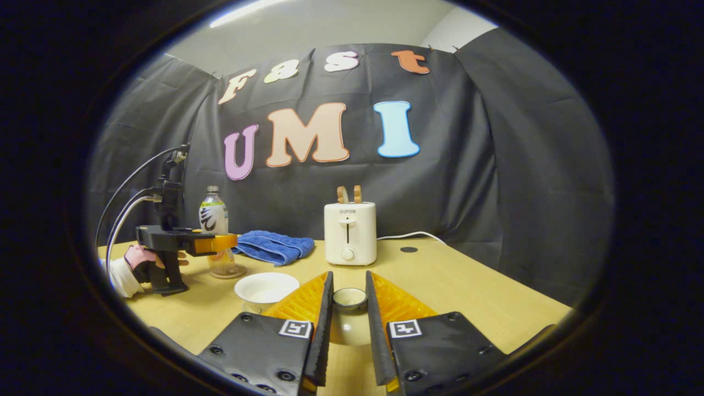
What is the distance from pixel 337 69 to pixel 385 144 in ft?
2.035

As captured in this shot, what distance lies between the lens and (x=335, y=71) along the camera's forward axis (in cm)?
73.4

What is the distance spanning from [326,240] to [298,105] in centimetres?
77.2

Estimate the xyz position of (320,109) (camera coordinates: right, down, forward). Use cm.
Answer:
(-15.9, -51.3, 74.5)

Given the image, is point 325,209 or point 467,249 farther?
point 467,249

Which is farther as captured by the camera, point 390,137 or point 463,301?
point 390,137

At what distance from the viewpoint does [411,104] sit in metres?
0.697

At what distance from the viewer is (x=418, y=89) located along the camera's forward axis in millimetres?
686

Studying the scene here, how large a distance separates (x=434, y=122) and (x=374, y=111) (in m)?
0.291

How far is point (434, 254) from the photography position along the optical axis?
0.486m

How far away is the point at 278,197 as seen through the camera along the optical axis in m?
0.802

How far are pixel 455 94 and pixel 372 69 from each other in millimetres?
473

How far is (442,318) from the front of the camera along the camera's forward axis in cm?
6.1

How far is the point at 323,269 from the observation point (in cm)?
42.1

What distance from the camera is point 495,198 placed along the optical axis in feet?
1.937

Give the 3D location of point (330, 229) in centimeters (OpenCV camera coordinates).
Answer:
(-5.8, 8.0, 44.6)

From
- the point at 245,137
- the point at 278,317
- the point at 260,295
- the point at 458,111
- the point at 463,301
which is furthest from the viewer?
the point at 245,137
